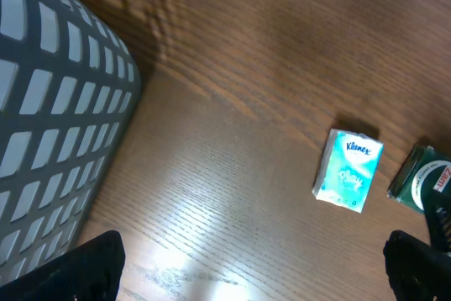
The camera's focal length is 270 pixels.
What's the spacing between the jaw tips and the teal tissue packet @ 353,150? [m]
That's about 0.208 m.

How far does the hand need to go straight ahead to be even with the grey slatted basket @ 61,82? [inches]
3.3 in or so.

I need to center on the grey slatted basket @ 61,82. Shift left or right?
Pretty sure it's left.

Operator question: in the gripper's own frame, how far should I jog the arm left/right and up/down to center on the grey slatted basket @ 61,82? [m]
Move 0.108 m left and 0.039 m up.

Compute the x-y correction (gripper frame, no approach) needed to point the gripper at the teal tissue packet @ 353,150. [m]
Go 0.102 m right and 0.049 m down.

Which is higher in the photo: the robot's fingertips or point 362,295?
The robot's fingertips are higher in the photo.

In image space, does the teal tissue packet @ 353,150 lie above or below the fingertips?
In the camera image, the teal tissue packet @ 353,150 is above the fingertips.

